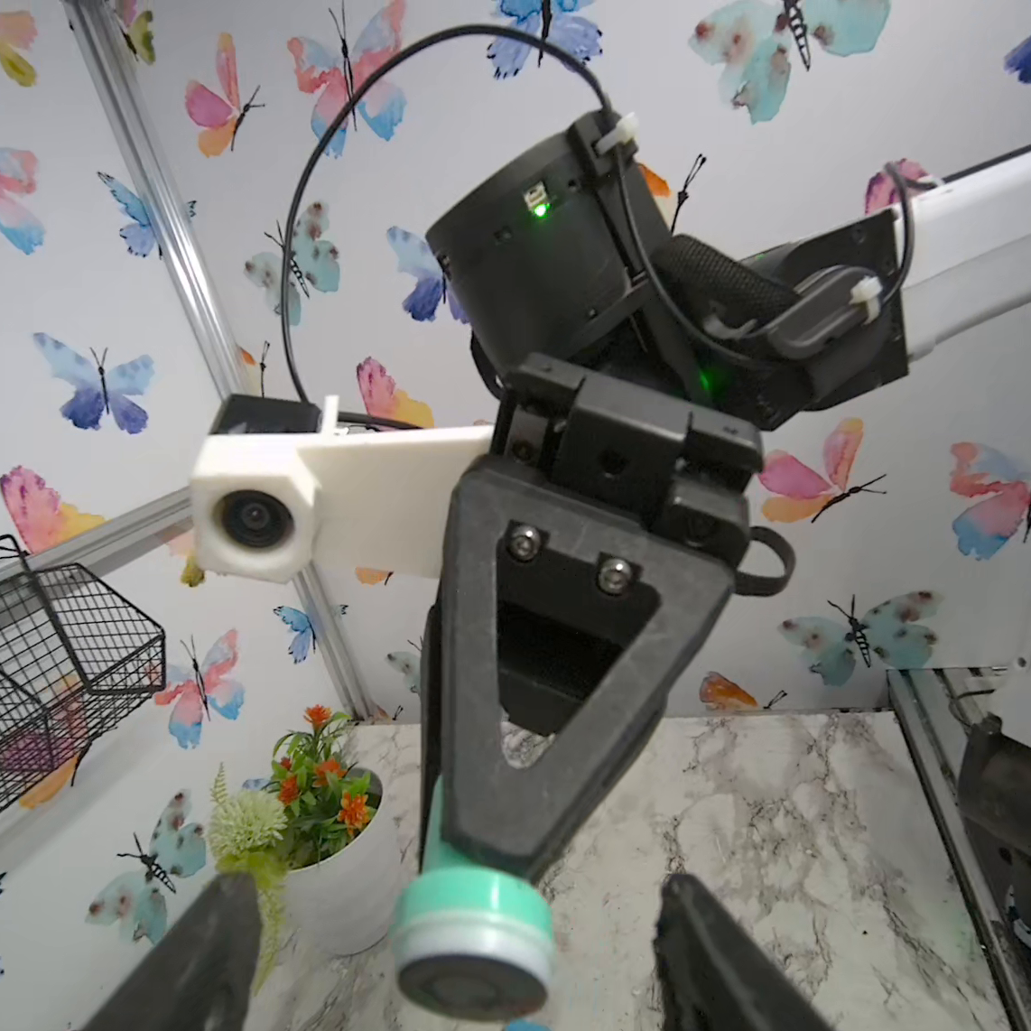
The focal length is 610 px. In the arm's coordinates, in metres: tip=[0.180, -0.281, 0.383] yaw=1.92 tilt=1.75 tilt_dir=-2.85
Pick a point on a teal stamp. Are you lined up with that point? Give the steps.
Teal stamp: pixel (472, 937)
Where the gripper would land, going straight down: (446, 896)
Error right in the image ~ 0.005 m
Error up in the image ~ -0.015 m
Image right, in the arm's axes = (cos(yaw), sin(yaw)) = (cos(1.92), sin(1.92)) = (-0.342, 0.940)
Image up, in the arm's axes = (-sin(yaw), cos(yaw)) = (-0.940, -0.342)
Move = error right * image right + error up * image up = 0.005 * (-0.342, 0.940) + (-0.015) * (-0.940, -0.342) = (0.012, 0.010) m
Target = tip + move = (0.180, -0.281) + (0.012, 0.010) = (0.192, -0.271) m
Length of the move = sqrt(0.012**2 + 0.010**2) = 0.016 m
Lined up (within 0.02 m)? 0.016 < 0.02, so yes
